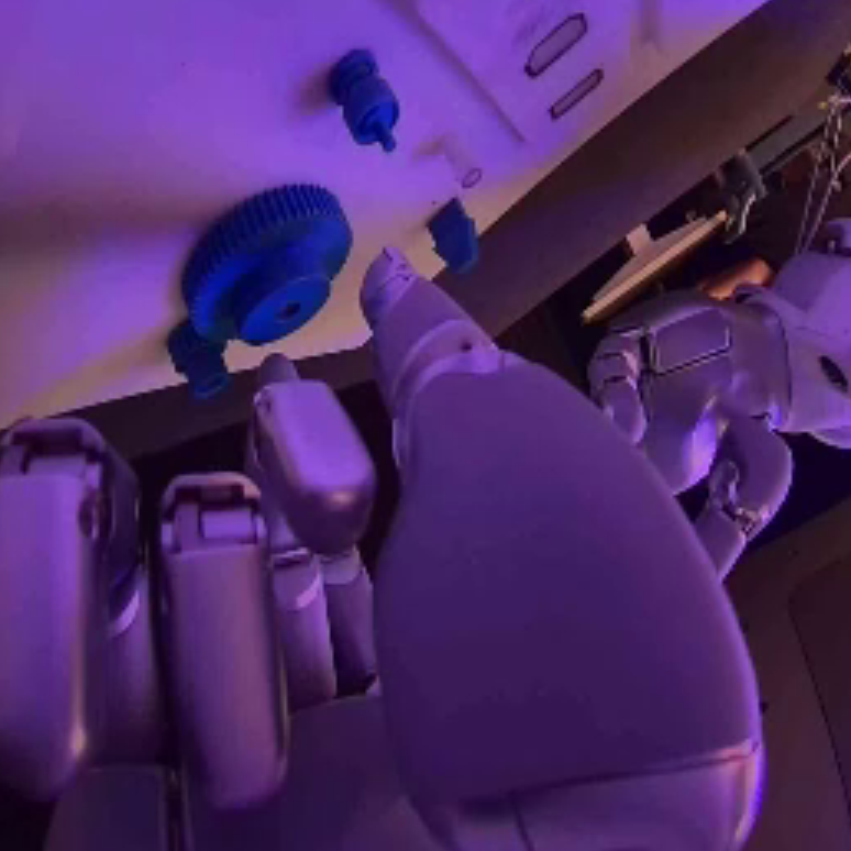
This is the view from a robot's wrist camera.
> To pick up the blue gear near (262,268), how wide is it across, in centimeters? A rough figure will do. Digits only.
5
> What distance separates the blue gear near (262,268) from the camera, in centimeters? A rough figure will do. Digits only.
13
